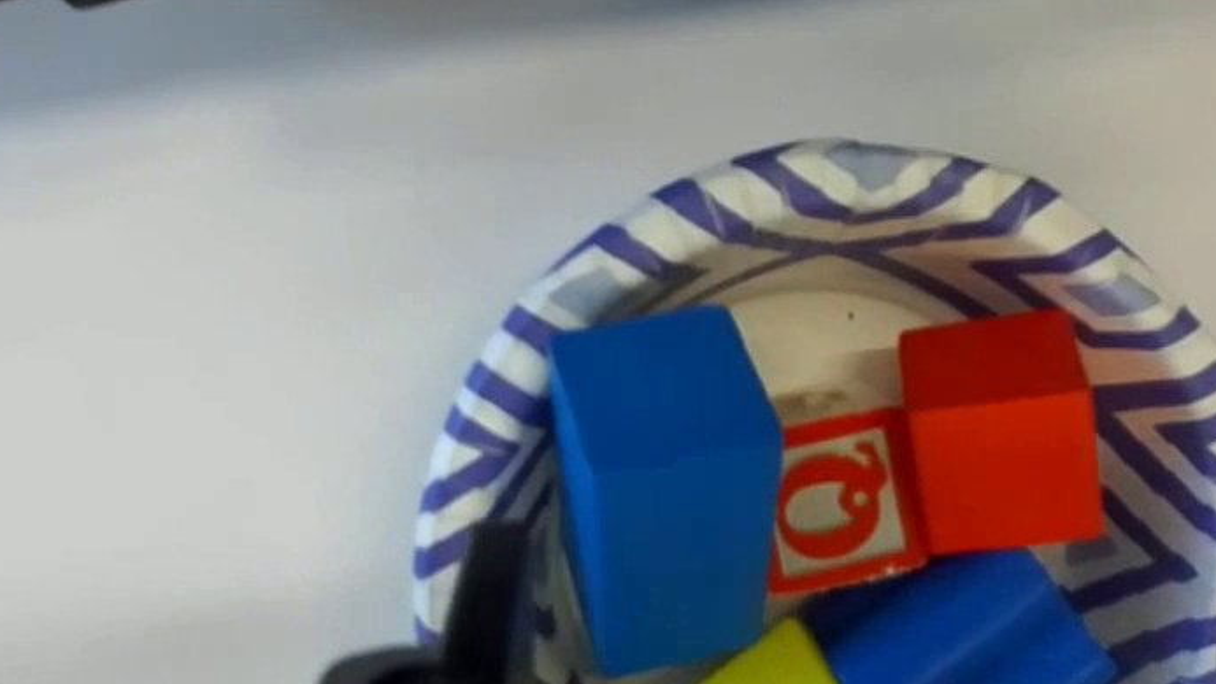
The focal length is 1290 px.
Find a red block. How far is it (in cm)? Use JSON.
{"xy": [1001, 444], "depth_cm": 23.3}
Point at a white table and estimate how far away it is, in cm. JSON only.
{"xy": [27, 316], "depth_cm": 23.9}
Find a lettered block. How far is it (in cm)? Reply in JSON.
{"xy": [841, 498], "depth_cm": 24.0}
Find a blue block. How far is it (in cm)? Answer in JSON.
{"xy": [665, 507], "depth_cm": 21.3}
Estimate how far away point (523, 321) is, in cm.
22.9
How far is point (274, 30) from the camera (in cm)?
23.5
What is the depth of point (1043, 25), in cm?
24.9
